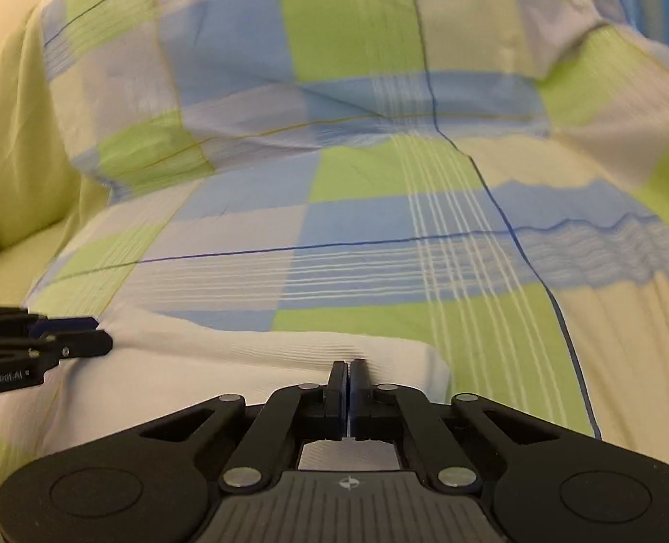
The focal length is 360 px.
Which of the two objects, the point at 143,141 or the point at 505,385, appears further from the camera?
the point at 143,141

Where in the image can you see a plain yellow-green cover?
(10,164)

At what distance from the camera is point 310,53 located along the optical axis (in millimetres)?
406

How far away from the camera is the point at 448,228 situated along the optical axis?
0.898 feet

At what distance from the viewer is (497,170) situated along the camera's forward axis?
0.336 metres

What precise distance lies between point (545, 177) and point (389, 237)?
0.602ft

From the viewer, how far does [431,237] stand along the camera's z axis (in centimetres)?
26.8

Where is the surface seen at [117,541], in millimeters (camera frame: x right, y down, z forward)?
(-33, 39, 35)

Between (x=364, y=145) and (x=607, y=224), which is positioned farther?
(x=364, y=145)

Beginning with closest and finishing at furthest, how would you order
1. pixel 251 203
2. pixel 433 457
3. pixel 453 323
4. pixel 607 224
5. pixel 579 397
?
pixel 433 457 → pixel 579 397 → pixel 453 323 → pixel 607 224 → pixel 251 203

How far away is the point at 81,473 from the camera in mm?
47

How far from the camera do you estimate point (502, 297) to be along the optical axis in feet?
0.666

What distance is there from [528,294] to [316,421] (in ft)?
0.560

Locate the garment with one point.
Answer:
(233, 373)

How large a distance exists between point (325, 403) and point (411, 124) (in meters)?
0.453

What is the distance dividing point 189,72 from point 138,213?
203 millimetres

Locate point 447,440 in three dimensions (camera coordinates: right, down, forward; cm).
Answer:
(2.3, 3.4, 6.5)

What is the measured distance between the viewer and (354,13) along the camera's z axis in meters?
0.380

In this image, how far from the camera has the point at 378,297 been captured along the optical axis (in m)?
0.229
